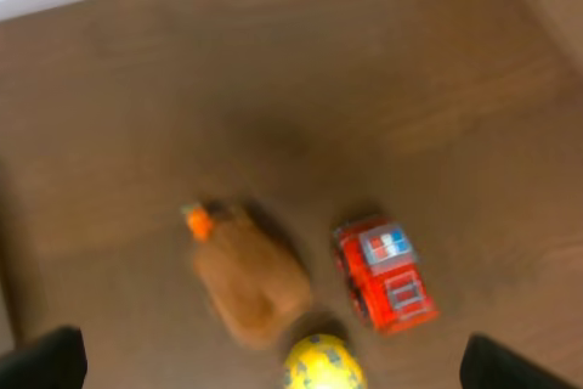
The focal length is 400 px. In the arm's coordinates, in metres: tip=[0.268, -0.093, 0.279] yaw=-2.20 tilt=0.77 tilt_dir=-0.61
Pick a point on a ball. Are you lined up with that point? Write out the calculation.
Ball: pixel (323, 372)
Spot straight below the gripper: (274, 357)
Gap right in the picture ≈ 0.038 m
Gap up in the picture ≈ -0.010 m
Picture right, in the arm's axes = (cos(yaw), sin(yaw)) = (cos(-2.20), sin(-2.20)) = (-0.589, -0.808)
Picture up, in the arm's axes = (-sin(yaw), cos(yaw)) = (0.808, -0.589)
Move = gap right · picture right + gap up · picture up = 0.038 · (-0.589, -0.808) + (-0.010) · (0.808, -0.589) = (-0.030, -0.025) m
Target = tip + move = (0.268, -0.093) + (-0.030, -0.025) = (0.238, -0.118) m
Distance to move = √((-0.030)² + (-0.025)²) = 0.039 m
Lined up (within 0.02 m)? 0.039 ≥ 0.02, so no
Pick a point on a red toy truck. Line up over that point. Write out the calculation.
Red toy truck: pixel (374, 251)
Spot straight below the gripper: (274, 357)
Gap right in the picture ≈ 0.084 m
Gap up in the picture ≈ 0.086 m
Picture right, in the arm's axes = (cos(yaw), sin(yaw)) = (cos(-2.20), sin(-2.20)) = (-0.589, -0.808)
Picture up, in the arm's axes = (-sin(yaw), cos(yaw)) = (0.808, -0.589)
Move = gap right · picture right + gap up · picture up = 0.084 · (-0.589, -0.808) + 0.086 · (0.808, -0.589) = (0.020, -0.119) m
Target = tip + move = (0.268, -0.093) + (0.020, -0.119) = (0.288, -0.212) m
Distance to move = √(0.020² + (-0.119)²) = 0.121 m
Lined up already (within 0.02 m)? 0.121 ≥ 0.02, so no
